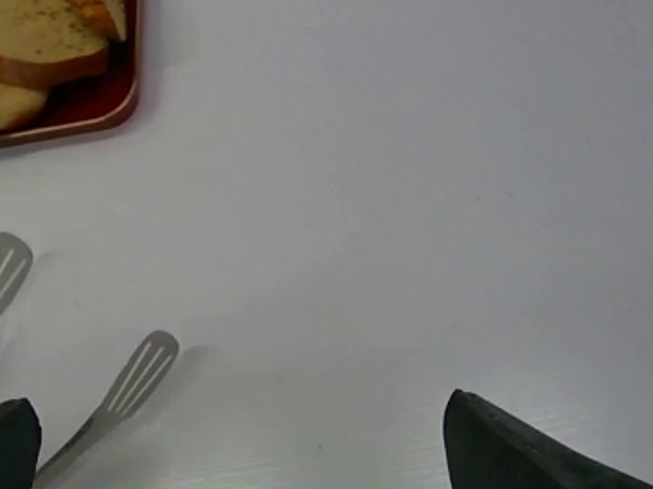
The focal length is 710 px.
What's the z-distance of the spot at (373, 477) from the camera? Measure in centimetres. Approximately 36.0 centimetres.
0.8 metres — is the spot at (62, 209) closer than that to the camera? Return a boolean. true
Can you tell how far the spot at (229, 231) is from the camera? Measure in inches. Looks like 17.1 inches.
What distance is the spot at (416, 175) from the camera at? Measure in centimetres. Estimated at 43.1 centimetres.
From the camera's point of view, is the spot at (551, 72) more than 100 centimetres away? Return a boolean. false
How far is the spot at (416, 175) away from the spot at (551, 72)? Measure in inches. Straight line: 4.0 inches.
